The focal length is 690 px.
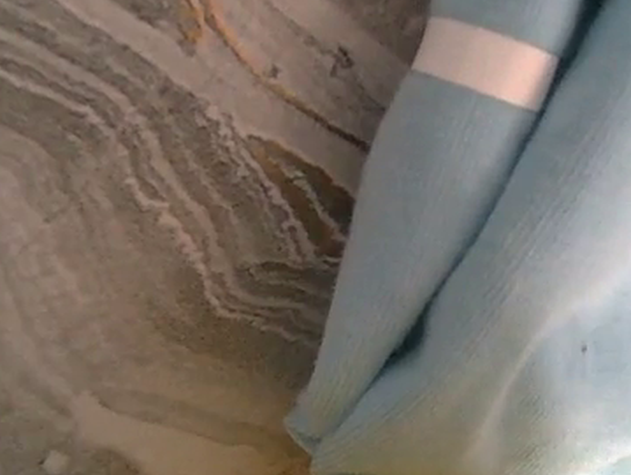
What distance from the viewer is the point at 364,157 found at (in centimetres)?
7.1

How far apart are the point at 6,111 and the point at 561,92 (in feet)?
0.157

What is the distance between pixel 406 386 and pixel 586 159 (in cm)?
2.8

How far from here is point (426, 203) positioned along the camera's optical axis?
64 millimetres

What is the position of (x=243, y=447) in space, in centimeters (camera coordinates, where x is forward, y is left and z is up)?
(8.1, 0.8, -2.5)

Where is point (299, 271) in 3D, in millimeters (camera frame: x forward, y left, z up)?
(74, 2, -4)

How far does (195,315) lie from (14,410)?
0.019 m

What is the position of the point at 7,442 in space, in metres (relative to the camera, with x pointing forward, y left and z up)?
(0.069, 0.030, -0.020)

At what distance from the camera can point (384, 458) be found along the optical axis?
7.2 cm

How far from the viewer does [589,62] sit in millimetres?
62

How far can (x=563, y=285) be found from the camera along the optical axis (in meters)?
0.067

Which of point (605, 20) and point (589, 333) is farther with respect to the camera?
point (589, 333)

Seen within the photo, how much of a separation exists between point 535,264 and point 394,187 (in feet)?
0.050

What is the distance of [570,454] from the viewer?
86 mm

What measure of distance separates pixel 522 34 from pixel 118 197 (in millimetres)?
39

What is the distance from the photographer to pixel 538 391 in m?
0.079

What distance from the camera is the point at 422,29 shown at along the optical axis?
6.7cm

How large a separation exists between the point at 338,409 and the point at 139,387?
20 mm

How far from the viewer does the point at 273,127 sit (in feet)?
0.214
